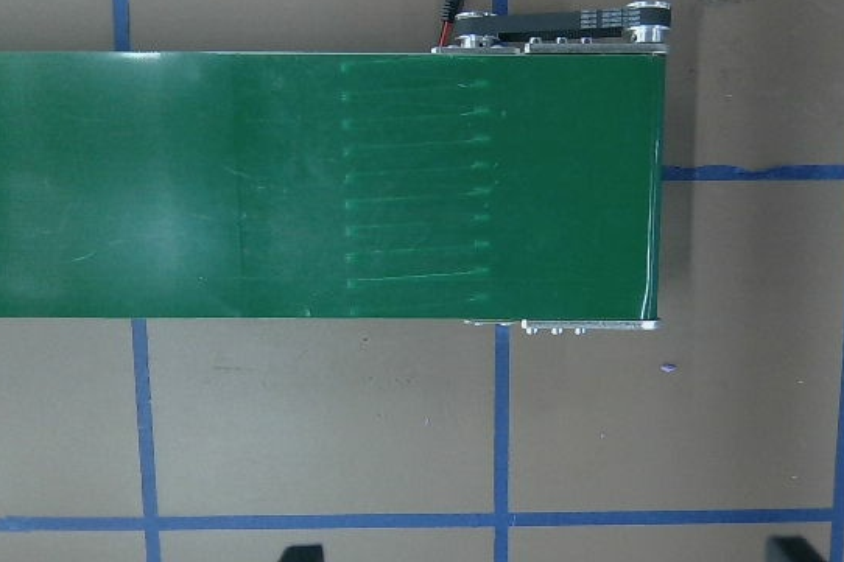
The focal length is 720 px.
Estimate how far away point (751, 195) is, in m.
0.479
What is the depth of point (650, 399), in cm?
49.6
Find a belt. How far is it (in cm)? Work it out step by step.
Pixel: (326, 181)
Edge pixels: (324, 55), (324, 316)
Size in the image = 316 - 55 = 261 px
Real size: about 14.6 cm
Distance from the camera = focal length * real size / size in the image = 720 * 14.6 / 261 = 40.3 cm
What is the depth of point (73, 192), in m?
0.403
